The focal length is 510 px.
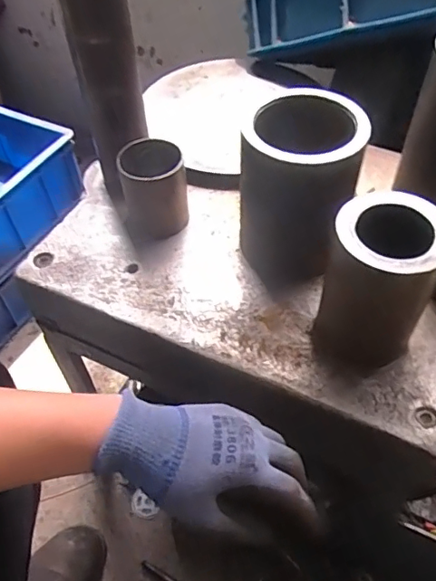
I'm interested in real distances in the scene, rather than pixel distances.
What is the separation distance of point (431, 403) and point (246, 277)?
218 millimetres

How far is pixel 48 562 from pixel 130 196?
54.9 cm

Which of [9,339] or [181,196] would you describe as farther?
[9,339]

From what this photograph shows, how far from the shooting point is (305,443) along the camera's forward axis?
56.2cm

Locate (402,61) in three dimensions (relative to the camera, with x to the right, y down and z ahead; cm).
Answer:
(23.6, -29.4, 66.2)

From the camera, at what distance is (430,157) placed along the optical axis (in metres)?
0.525

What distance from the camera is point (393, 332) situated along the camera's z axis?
434mm

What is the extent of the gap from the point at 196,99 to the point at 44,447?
548 millimetres

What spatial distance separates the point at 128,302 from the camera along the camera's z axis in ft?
1.734

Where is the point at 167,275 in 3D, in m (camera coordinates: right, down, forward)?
(-0.054, -0.016, 0.549)

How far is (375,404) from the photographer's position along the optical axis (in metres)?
0.448

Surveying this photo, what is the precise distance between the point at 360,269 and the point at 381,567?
20.25 inches

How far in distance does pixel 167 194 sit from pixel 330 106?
0.185 metres

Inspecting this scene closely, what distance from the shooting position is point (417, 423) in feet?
1.438

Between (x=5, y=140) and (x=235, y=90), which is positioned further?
(x=5, y=140)

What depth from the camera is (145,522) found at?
0.807 m

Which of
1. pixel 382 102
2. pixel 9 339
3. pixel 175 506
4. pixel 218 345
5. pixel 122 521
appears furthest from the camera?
pixel 9 339

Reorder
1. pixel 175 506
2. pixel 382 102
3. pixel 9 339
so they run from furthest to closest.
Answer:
pixel 9 339
pixel 382 102
pixel 175 506

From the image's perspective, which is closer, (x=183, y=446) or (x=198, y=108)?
(x=183, y=446)

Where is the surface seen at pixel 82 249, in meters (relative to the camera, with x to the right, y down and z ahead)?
(-0.153, -0.046, 0.580)

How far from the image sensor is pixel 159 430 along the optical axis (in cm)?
38.4

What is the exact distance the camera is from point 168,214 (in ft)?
1.860
